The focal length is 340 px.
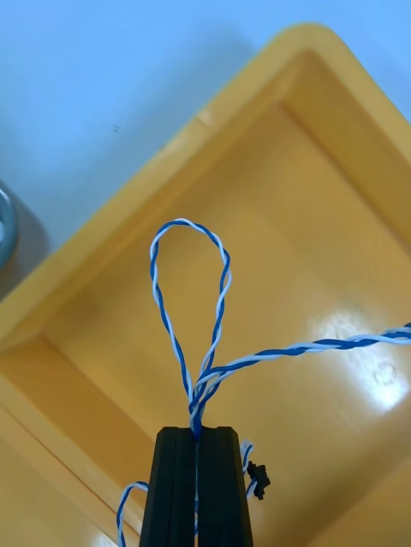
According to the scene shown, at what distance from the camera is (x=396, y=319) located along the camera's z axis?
11.03 inches

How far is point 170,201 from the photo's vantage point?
0.264 m

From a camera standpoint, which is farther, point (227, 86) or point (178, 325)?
point (178, 325)

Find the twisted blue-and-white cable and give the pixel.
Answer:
[203, 385]

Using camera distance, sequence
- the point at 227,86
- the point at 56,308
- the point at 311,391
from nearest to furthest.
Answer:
the point at 227,86 → the point at 56,308 → the point at 311,391

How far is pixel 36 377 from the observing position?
9.34 inches

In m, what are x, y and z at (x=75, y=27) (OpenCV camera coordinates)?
(-0.094, -0.189, 0.257)

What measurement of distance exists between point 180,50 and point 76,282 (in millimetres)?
196

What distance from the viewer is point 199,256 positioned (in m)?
0.272

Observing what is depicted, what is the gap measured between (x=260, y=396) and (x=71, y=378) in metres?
0.155

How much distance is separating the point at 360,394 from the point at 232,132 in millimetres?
238

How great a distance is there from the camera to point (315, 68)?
0.697 ft

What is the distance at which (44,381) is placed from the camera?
24.1 cm

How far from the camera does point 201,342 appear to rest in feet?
0.913

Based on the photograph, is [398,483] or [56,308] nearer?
[56,308]

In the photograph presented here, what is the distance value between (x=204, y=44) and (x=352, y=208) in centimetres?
17.5

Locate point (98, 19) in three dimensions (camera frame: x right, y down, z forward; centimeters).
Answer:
(-7.7, -19.6, 25.7)

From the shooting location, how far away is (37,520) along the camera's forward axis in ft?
0.954
